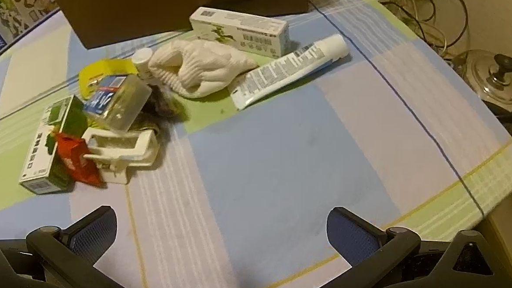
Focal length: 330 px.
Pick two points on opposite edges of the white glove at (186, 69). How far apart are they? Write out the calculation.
Physical size: about 11.5 cm
Opposite edges: (149, 69), (252, 69)
Apparent size = 252 - 149 = 103 px
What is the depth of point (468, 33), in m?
0.68
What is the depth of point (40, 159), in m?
0.32
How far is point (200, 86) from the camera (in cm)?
34.7
